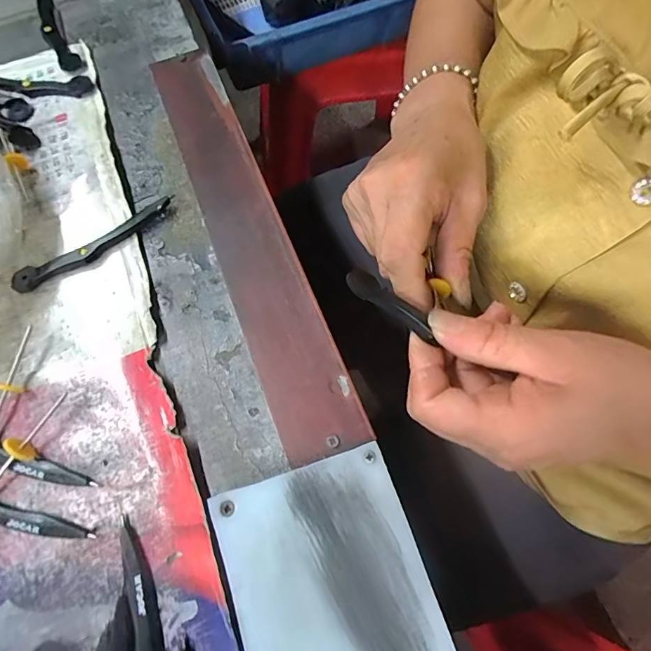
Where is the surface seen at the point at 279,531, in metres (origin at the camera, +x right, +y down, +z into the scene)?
(-0.024, 0.106, 0.236)

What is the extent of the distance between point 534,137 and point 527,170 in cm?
1.7

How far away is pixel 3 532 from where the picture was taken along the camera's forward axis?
9.29 inches

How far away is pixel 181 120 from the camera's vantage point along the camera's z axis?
324 mm

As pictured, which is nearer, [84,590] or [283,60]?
[84,590]

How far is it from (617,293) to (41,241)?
0.345 metres

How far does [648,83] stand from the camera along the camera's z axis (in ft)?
0.633

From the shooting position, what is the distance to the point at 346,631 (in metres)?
0.222

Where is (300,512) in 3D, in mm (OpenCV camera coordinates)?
(-14, 97, 239)

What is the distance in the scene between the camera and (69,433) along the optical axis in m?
0.254

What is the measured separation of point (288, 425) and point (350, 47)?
506 mm

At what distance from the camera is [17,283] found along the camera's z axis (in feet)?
0.910

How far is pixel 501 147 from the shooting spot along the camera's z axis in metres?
0.266

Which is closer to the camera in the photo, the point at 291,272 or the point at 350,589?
the point at 350,589

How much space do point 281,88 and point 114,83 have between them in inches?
11.08

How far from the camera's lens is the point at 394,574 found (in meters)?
0.231

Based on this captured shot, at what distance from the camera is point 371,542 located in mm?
235

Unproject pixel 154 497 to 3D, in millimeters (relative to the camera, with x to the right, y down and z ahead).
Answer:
(-94, 93, 244)

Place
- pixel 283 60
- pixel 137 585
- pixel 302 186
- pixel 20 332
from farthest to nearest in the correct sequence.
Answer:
pixel 283 60 → pixel 302 186 → pixel 20 332 → pixel 137 585

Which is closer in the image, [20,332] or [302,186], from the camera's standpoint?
[20,332]

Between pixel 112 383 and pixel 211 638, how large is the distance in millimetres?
143

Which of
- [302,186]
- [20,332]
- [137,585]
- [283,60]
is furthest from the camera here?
[283,60]

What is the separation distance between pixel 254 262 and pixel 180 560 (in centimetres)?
17.5
